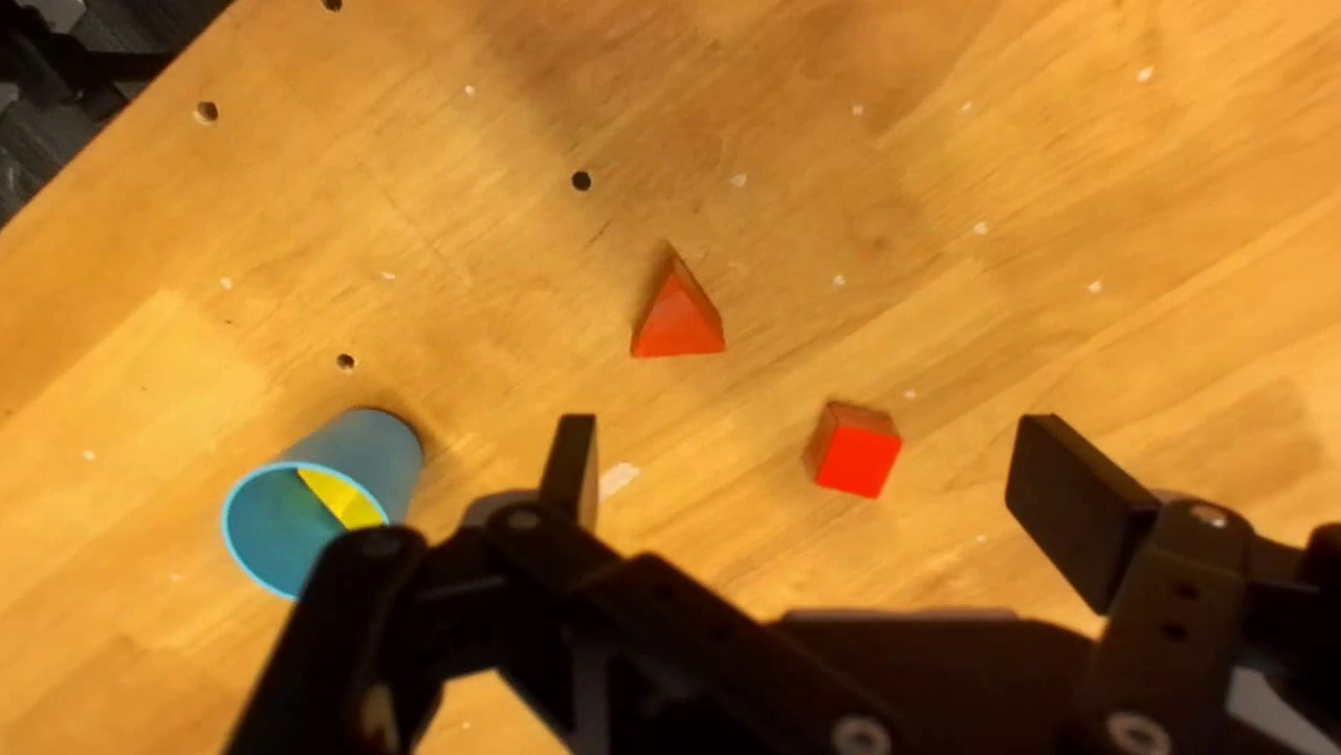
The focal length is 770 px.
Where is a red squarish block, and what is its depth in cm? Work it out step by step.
Location: (859, 459)
Edges: (842, 492), (864, 406)
Apparent size = √((864 - 842)² + (492 - 406)²) = 89 px
Physical size ≈ 5.0 cm
Distance from the camera = focal length × physical size / apparent size = 770 × 5.0 / 89 = 43.3 cm
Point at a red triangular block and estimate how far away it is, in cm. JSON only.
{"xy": [678, 320], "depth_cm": 38.1}
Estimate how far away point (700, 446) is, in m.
0.452
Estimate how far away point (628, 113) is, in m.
0.383
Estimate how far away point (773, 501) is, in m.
0.466
